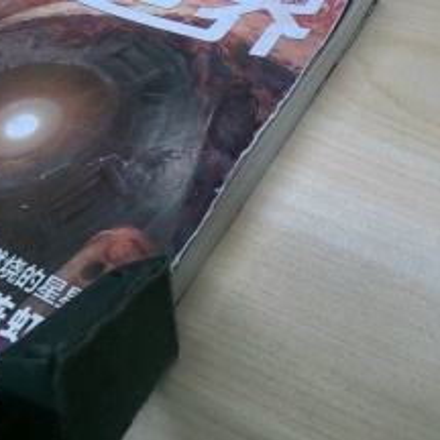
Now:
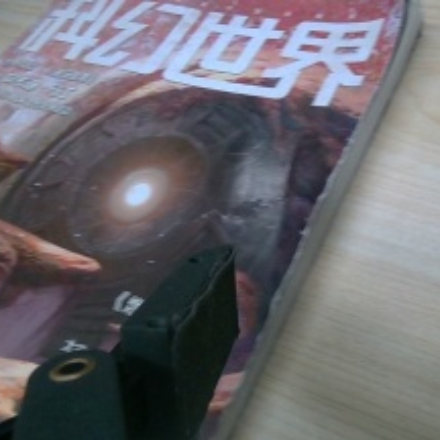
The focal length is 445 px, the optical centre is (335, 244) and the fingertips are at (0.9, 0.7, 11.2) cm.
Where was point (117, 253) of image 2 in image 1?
out of view
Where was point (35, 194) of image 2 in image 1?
out of view
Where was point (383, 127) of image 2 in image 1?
[326, 90]
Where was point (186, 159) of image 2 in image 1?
[89, 94]
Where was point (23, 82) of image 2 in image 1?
out of view
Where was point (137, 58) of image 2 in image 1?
out of view
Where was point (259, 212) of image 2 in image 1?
[169, 163]
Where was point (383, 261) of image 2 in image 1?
[309, 235]
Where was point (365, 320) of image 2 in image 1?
[279, 299]
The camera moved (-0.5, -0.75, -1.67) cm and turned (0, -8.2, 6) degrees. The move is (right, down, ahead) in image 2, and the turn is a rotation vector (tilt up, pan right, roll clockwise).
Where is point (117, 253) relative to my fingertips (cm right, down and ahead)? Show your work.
Match in image 1: out of view, so can't triangulate
Depth ≈ 14.0 cm
Right of the camera = (x - centre x) * depth / focal length = (117 - 335) * 14.0 / 445 = -6.9 cm
Down from the camera = (y - centre y) * depth / focal length = (253 - 244) * 14.0 / 445 = 0.3 cm
From the fingertips = (right, down, depth) - fingertips = (-6.9, 0.3, 14.0) - (0.9, 0.7, 11.2) = (-7.8, -0.4, 2.8) cm
Would closing now pinch that exact spot? no
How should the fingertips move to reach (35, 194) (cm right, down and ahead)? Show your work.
Match in image 1: out of view, so can't triangulate
Depth ≈ 15.8 cm
Right of the camera ≈ -10.8 cm
Down from the camera ≈ -1.8 cm
From the fingertips = (right, down, depth) - fingertips = (-10.8, -1.8, 15.8) - (0.9, 0.7, 11.2) = (-11.7, -2.5, 4.6) cm
Would closing now pinch that exact spot? no
